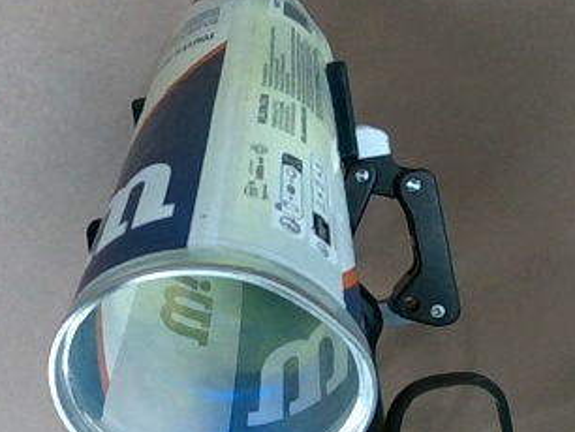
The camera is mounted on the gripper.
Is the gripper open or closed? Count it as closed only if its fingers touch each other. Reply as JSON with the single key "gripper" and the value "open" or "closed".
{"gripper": "open"}
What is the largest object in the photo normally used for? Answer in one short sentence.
It is normally used to store and carry things, such as tennis balls.
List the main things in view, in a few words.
clear printed can, black gripper parts, black loop, plain brownish surface
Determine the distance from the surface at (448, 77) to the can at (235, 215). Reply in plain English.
About 21.1 cm.
